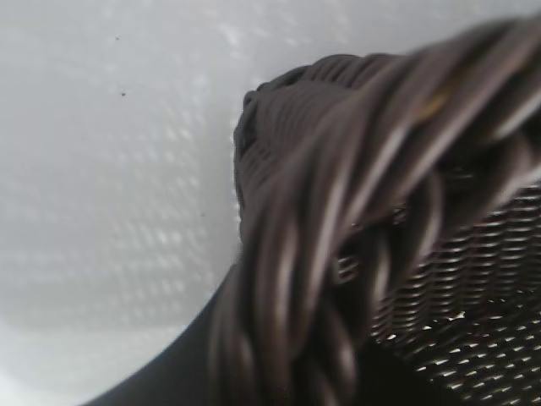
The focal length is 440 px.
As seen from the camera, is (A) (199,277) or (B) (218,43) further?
(A) (199,277)

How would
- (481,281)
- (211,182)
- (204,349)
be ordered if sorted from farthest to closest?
(481,281)
(211,182)
(204,349)

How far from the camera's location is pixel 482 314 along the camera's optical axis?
0.696ft

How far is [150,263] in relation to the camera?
0.549 ft

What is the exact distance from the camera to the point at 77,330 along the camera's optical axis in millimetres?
169

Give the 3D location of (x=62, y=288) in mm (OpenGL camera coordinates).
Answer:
(-77, -35, -159)

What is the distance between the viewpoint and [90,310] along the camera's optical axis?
16.7 centimetres

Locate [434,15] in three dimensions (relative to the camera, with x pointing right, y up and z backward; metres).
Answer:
(0.060, 0.067, -0.168)

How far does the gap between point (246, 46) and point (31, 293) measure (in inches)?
4.50

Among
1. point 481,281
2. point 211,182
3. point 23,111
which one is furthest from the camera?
point 481,281

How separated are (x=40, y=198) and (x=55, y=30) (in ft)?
0.173

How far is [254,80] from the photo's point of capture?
153 millimetres

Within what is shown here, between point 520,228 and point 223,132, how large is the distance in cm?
14.2

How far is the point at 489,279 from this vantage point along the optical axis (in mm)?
207

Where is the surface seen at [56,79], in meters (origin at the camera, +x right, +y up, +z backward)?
(-0.066, 0.034, -0.132)

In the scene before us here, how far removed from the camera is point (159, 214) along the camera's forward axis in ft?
0.527

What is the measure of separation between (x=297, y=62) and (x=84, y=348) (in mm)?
137

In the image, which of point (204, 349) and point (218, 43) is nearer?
point (204, 349)

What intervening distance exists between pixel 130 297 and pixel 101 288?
0.012 m

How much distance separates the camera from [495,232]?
0.195 metres

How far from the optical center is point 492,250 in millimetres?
200

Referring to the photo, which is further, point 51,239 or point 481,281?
point 481,281
